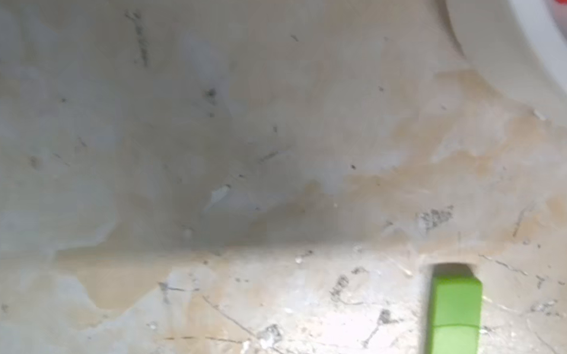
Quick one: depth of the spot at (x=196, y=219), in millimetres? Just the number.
152
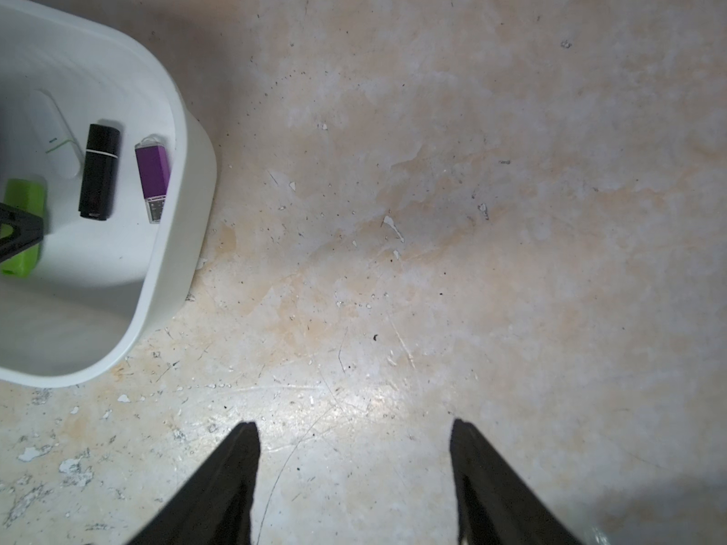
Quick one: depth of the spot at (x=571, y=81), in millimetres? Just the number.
219
